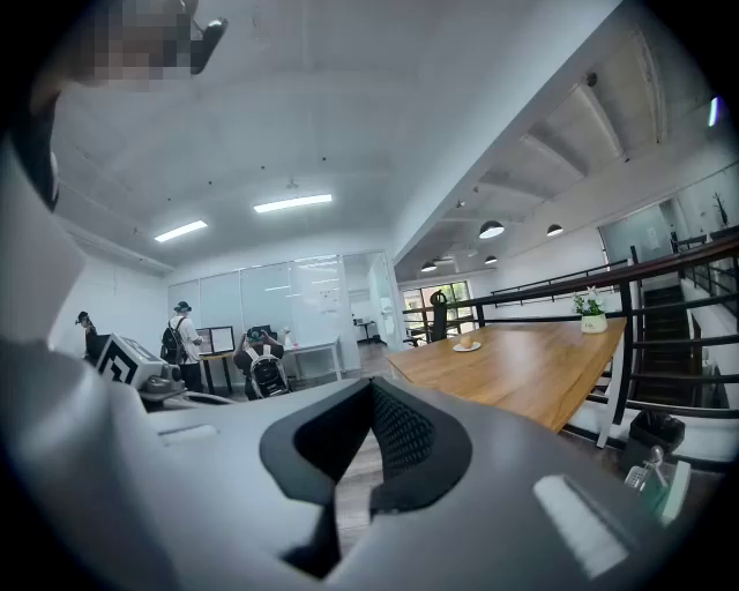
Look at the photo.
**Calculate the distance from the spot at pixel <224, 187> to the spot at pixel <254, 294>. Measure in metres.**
2.20 m

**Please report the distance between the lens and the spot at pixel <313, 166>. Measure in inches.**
102 in

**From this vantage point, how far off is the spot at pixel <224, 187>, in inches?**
93 in

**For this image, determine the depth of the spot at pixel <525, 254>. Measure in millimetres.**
4987 mm

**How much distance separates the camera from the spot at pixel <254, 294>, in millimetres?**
3197 mm

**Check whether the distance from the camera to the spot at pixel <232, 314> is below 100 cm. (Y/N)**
N

